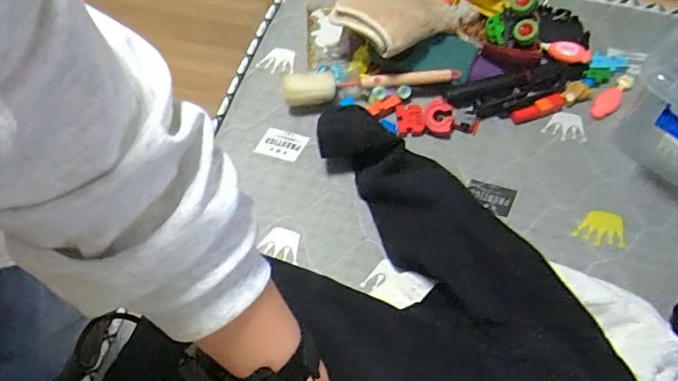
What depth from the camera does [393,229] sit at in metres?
0.675

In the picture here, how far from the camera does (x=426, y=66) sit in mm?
757

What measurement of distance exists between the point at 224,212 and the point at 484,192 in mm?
512

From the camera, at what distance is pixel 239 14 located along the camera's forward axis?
1.575 m

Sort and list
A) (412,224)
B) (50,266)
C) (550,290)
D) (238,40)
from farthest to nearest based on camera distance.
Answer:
(238,40) → (412,224) → (550,290) → (50,266)

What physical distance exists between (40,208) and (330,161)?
0.521 m

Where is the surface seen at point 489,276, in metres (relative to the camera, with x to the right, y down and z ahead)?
(0.184, 0.105, 0.603)

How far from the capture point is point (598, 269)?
644mm

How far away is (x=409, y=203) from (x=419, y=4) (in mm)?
296

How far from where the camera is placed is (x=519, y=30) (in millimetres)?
734

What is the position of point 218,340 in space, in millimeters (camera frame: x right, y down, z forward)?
(-78, 97, 319)

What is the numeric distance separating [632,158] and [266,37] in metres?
0.614

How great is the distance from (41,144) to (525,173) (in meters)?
0.651

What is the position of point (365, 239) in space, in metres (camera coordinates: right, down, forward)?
(0.036, 0.067, 0.680)

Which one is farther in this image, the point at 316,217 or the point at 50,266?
the point at 316,217

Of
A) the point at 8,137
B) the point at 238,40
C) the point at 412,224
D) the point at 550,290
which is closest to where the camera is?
the point at 8,137

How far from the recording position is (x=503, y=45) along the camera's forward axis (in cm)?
76.4

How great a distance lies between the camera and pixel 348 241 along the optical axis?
2.243 ft

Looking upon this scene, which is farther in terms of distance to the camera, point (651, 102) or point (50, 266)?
point (651, 102)

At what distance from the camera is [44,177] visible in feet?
0.687

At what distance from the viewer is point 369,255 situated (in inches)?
26.37

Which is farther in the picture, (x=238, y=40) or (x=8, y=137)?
(x=238, y=40)

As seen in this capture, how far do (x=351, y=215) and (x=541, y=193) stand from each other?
0.272 metres
